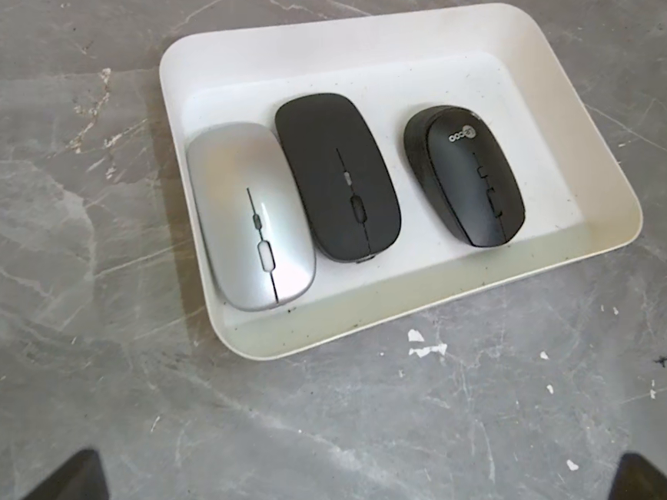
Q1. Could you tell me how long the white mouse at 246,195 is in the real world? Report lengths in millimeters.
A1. 108 mm.

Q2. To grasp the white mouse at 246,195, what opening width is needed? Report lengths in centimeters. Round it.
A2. 6 cm.

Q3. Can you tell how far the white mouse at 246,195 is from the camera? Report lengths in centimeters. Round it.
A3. 29 cm.

